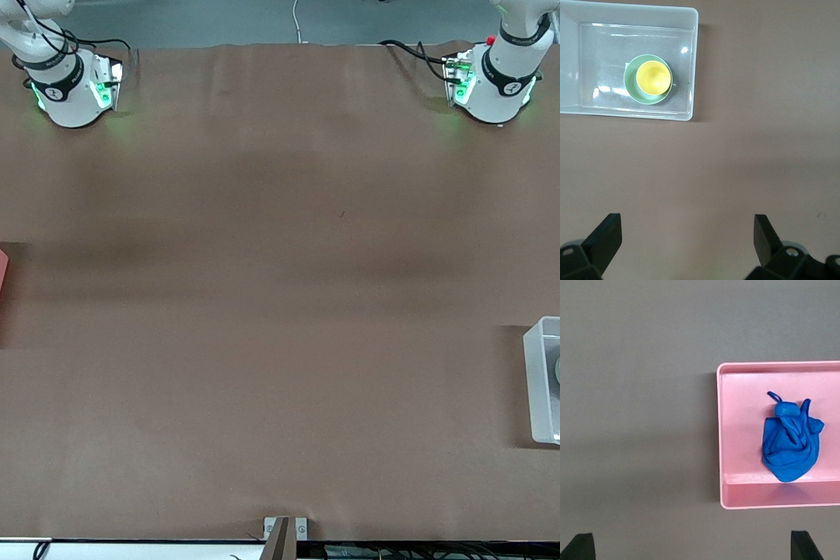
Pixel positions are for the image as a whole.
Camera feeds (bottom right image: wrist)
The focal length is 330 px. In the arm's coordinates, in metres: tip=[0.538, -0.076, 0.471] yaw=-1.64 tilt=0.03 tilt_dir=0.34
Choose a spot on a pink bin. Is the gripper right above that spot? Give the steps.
Pink bin: at (817, 364)
Where the gripper would land: (709, 425)
Gap right in the picture ~ 0.181 m
Gap up in the picture ~ 0.107 m
Picture right, in the arm's axes = (cos(yaw), sin(yaw)) = (cos(-1.64), sin(-1.64)) = (-0.069, -0.998)
Picture up, in the arm's axes = (-sin(yaw), cos(yaw)) = (0.998, -0.069)
Move = gap right * picture right + gap up * picture up = 0.181 * (-0.069, -0.998) + 0.107 * (0.998, -0.069) = (0.094, -0.188) m
New position = tip + move = (0.538, -0.076) + (0.094, -0.188) = (0.632, -0.264) m
Length of the move = sqrt(0.094**2 + (-0.188)**2) = 0.210 m
Lined up (within 0.02 m)? 0.210 >= 0.02, so no
